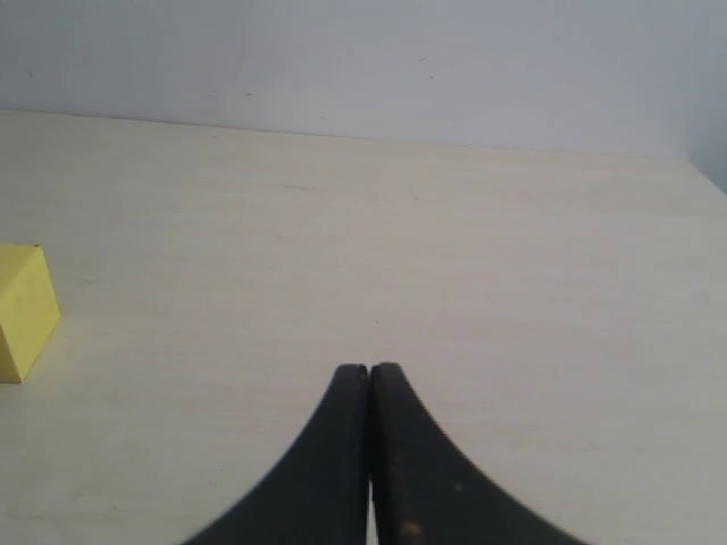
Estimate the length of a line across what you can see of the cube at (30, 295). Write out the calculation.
Actual size ≈ 7.3 cm
Edge pixels: (30, 244), (30, 371)
Size in the image = 371 - 244 = 127 px
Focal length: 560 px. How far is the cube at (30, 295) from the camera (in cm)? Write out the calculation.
Distance = focal length · actual size / size in the image = 560 · 7.3 / 127 = 32.2 cm
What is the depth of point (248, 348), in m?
0.356
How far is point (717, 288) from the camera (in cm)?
46.2
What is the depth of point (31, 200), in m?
0.482
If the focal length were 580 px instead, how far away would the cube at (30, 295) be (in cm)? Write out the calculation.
Distance = focal length · actual size / size in the image = 580 · 7.3 / 127 = 33.3 cm
